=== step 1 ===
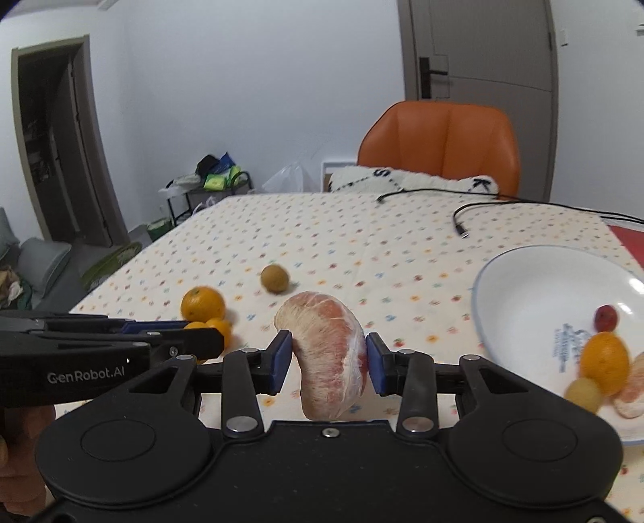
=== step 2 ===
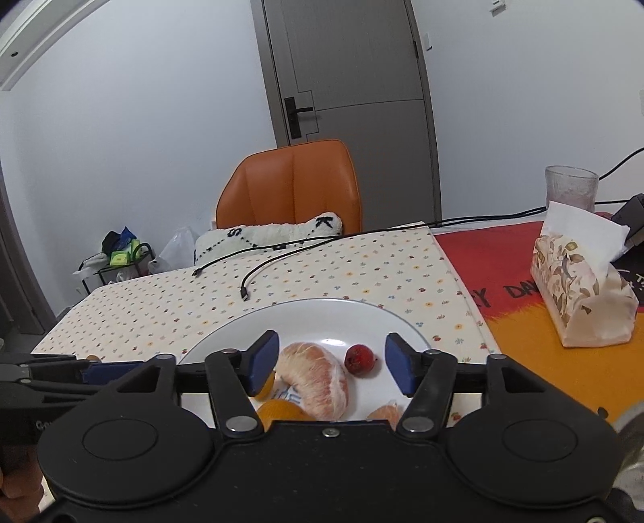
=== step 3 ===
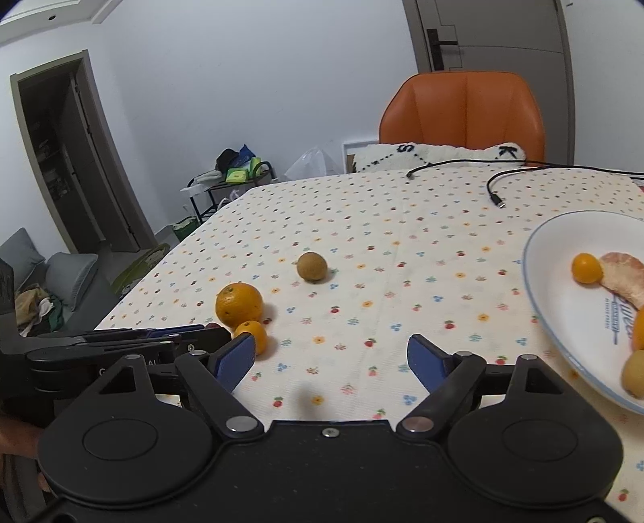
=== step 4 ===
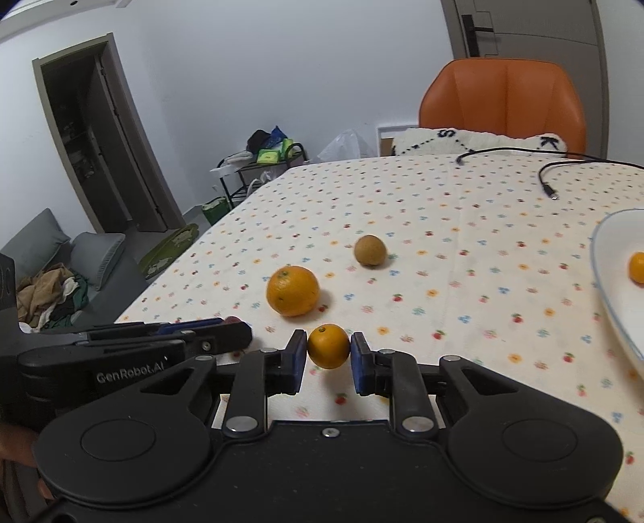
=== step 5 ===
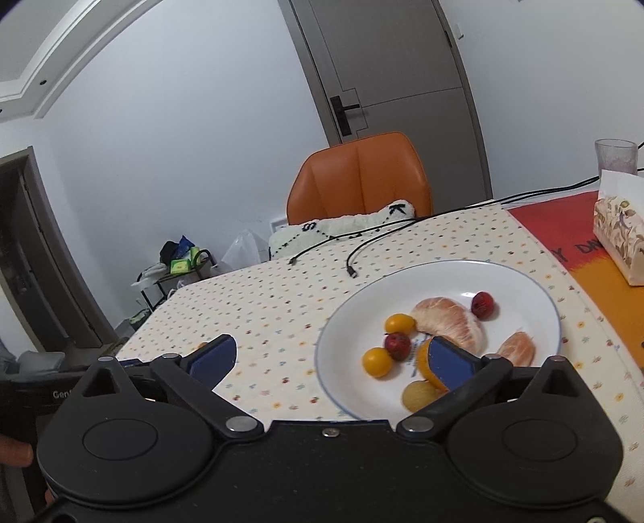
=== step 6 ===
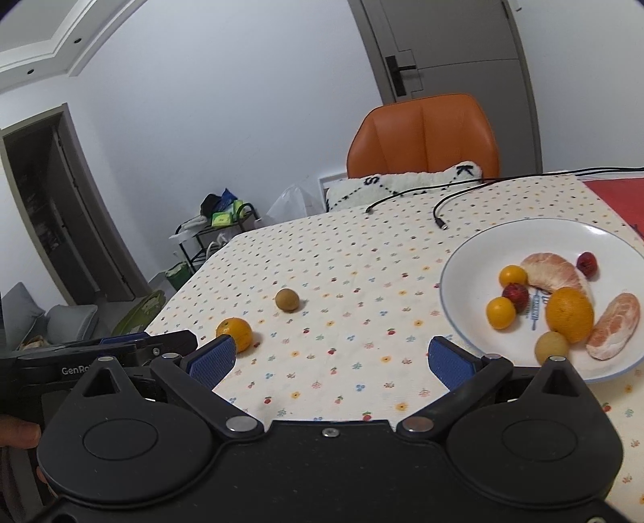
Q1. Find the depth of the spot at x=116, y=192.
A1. 218.6 cm

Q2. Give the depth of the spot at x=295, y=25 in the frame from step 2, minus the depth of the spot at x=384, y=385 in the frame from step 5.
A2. 101.1 cm

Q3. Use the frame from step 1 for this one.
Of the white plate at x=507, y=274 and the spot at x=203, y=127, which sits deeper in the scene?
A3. the spot at x=203, y=127

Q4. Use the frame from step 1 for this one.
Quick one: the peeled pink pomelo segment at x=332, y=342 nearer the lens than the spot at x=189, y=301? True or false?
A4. true

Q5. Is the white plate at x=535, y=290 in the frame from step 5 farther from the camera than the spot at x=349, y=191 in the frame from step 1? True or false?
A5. false

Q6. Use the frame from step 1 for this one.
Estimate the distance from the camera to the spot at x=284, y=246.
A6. 36.2 cm

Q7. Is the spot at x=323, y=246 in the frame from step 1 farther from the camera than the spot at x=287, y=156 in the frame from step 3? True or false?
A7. false

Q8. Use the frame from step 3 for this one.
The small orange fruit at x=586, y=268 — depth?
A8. 16.7 cm

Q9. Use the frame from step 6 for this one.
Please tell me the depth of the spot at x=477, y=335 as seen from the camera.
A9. 20.4 cm

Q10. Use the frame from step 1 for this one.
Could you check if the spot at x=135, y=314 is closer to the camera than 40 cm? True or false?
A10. true

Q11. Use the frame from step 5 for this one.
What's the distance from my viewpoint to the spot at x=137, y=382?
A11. 7.3 cm

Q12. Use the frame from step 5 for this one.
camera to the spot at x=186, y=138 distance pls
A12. 165.2 cm

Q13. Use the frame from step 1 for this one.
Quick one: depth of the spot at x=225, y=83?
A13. 158.6 cm

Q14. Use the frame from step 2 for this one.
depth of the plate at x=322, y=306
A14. 27.7 cm

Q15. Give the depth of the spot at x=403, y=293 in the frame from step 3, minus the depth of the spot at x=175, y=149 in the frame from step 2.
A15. -129.9 cm

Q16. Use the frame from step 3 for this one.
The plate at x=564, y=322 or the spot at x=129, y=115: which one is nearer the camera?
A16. the plate at x=564, y=322

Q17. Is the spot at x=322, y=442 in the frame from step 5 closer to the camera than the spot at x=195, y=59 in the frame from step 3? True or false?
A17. true

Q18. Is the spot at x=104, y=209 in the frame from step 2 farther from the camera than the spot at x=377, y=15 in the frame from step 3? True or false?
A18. true

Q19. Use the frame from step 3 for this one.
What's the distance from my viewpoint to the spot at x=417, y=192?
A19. 38.7 cm

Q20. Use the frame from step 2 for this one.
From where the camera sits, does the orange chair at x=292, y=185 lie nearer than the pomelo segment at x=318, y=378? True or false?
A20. false

